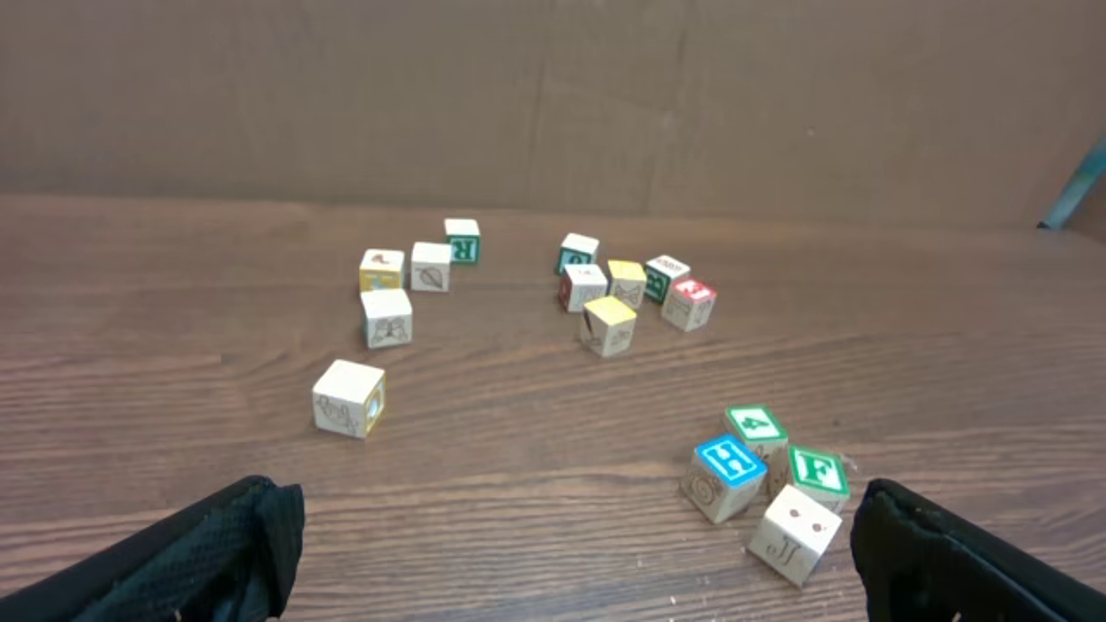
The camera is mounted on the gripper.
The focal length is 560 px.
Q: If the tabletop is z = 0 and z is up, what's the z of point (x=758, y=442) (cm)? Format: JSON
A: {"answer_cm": 2.9}
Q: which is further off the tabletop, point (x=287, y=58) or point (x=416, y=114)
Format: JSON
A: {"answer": "point (x=287, y=58)"}
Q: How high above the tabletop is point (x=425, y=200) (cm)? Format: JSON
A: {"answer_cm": 0.0}
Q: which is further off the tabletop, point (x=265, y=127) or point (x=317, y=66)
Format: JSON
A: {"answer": "point (x=317, y=66)"}
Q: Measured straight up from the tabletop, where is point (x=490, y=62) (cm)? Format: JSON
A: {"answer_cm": 14.9}
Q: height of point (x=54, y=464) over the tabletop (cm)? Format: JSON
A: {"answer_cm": 0.0}
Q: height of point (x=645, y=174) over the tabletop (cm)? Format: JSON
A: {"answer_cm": 4.6}
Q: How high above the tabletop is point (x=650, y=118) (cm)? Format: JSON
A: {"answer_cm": 11.0}
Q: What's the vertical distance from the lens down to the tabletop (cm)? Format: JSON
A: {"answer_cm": 24.9}
